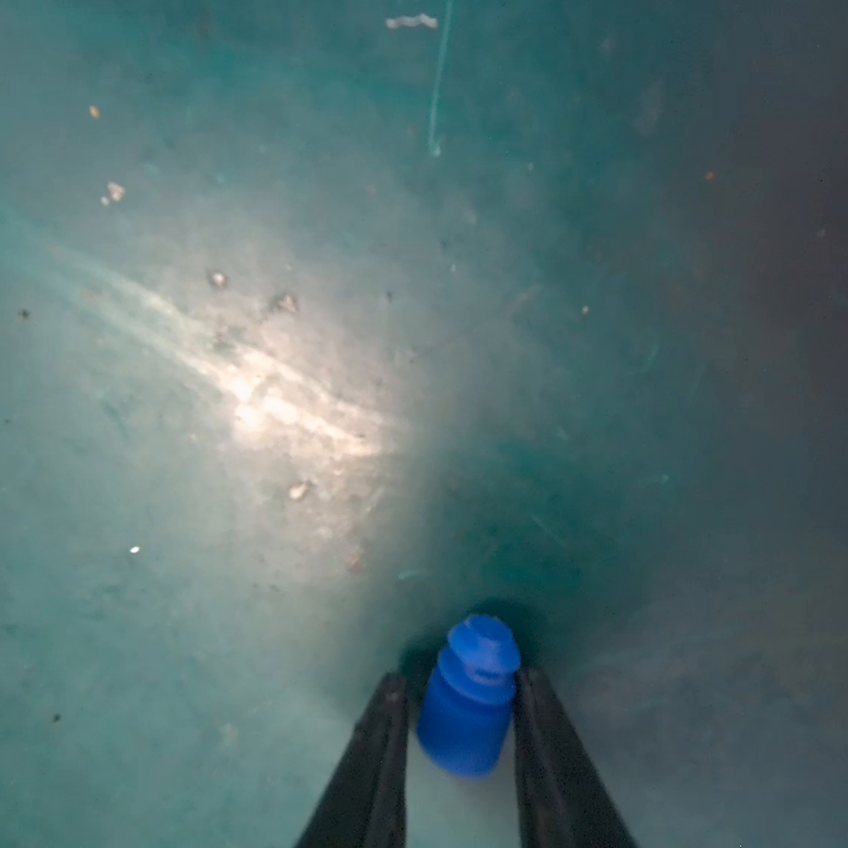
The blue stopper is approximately 1.4 cm in width.
